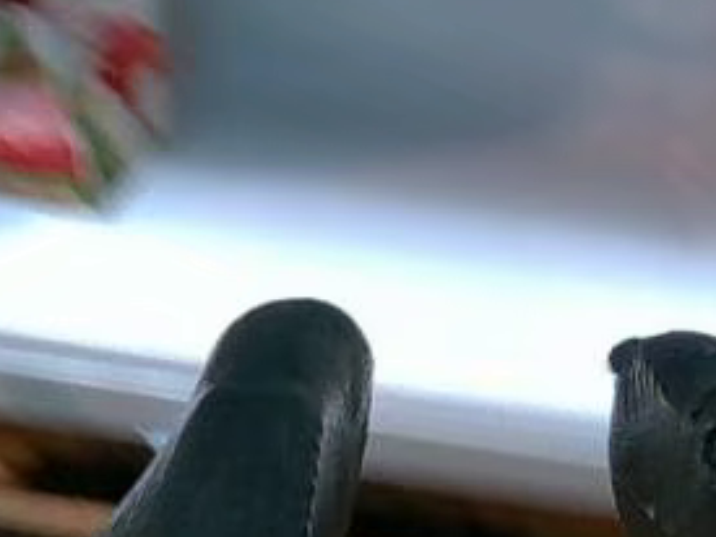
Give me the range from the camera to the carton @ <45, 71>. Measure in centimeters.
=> It's 37.5cm away.
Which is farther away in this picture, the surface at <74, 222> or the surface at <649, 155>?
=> The surface at <649, 155>.
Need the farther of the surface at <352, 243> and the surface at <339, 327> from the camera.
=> The more distant is the surface at <352, 243>.
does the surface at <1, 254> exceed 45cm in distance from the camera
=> no
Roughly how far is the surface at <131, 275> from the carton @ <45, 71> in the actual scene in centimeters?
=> Looks like 8.3cm.
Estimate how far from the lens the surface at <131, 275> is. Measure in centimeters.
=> Approximately 35.2cm.
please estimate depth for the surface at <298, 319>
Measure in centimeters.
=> I'd estimate 8.6cm.
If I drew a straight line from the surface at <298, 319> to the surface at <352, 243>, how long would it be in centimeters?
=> Just about 29.3cm.
